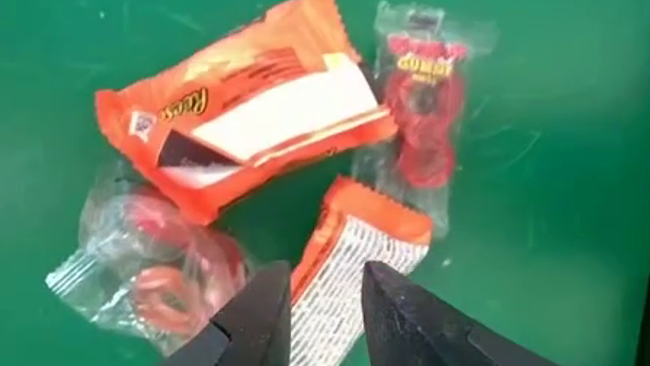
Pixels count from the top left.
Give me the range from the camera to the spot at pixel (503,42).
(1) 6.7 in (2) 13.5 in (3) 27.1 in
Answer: (1)
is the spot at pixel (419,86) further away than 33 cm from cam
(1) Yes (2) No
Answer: (2)
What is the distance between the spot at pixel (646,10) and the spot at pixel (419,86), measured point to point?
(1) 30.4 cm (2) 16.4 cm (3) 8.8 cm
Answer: (3)
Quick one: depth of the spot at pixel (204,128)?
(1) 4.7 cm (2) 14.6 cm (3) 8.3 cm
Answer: (2)
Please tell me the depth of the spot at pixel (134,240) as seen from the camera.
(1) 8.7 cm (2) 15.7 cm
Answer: (2)
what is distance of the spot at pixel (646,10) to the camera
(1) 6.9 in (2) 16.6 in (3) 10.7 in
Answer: (1)
